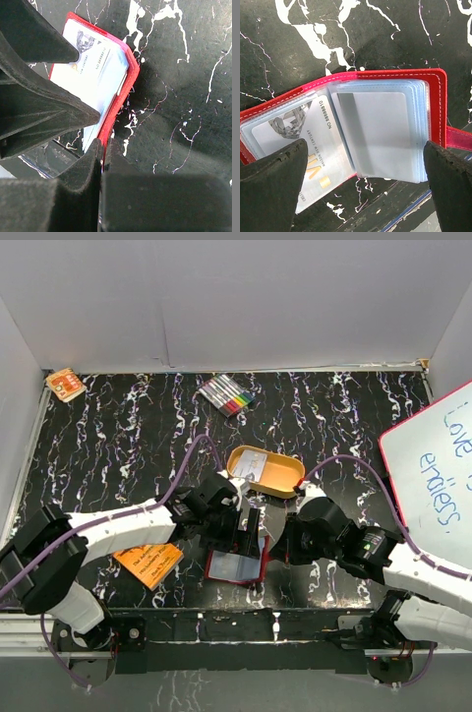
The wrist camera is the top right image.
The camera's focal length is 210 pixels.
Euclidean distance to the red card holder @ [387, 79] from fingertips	1.8 in
